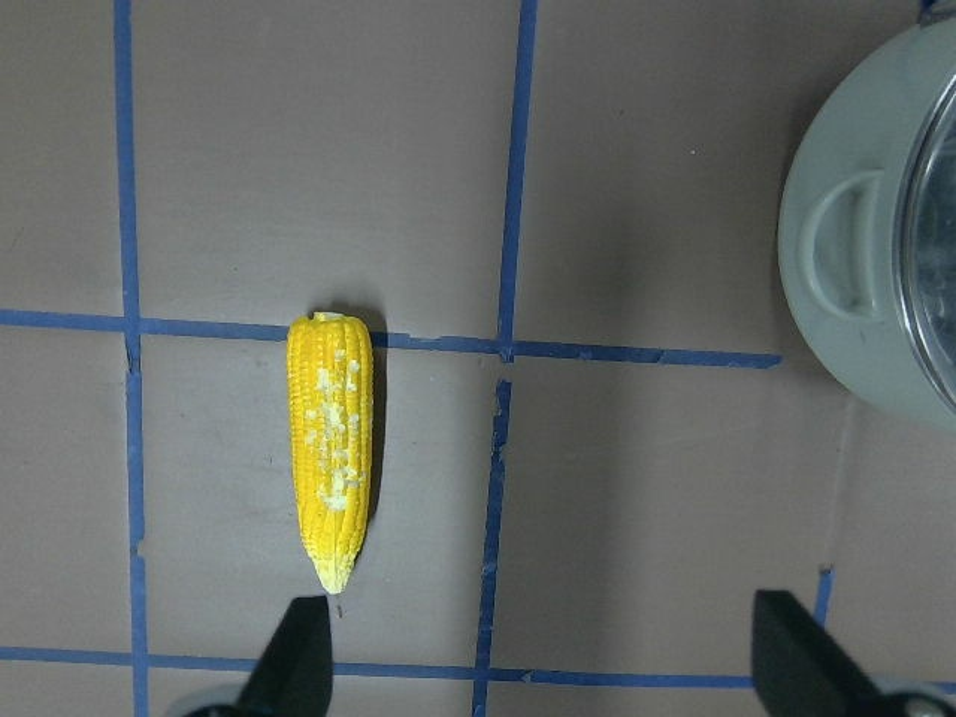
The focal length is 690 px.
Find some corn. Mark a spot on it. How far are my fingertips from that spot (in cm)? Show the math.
Where the fingertips would meet: at (535, 609), depth: about 16.0 cm
Corn: at (330, 347), depth: about 40.0 cm
Forward = object depth - fingertip depth = 40.0 - 16.0 = 24.0 cm
Right of the fingertips: about -10.0 cm
Down from the fingertips: about -6.5 cm
Straight-line distance = sqrt(forward^2 + right^2 + down^2) = sqrt(24.0^2 + (-10.0)^2 + (-6.5)^2) = 26.8 cm
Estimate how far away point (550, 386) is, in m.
0.46
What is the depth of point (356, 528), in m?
0.43
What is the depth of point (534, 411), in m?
0.46
